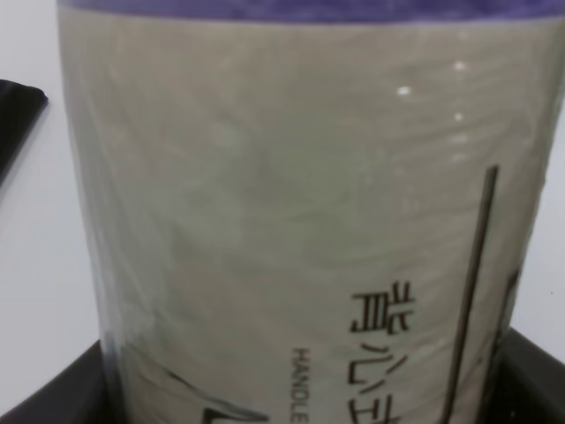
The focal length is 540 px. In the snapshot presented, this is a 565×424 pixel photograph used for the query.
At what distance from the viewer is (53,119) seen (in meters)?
0.42

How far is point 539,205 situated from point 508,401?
28.3 cm

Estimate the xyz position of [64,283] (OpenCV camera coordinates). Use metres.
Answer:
(-0.160, 0.051, 0.393)

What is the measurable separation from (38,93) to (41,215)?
0.09m

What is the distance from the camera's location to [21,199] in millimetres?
414

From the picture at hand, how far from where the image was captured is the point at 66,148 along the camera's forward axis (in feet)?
1.36

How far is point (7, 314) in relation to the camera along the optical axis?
39.8 cm

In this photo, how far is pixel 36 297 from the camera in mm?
396

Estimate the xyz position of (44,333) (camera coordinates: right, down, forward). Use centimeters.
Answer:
(-17.2, 8.6, 38.9)

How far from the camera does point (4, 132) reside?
0.39 metres

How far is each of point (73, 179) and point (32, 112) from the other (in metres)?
0.06

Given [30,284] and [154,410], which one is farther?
[30,284]

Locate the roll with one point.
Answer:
(291, 203)

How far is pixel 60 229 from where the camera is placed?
1.320 feet

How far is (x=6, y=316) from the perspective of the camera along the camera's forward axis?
1.304 feet

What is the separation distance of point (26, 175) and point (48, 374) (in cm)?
15.1

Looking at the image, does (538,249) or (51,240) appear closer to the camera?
(538,249)
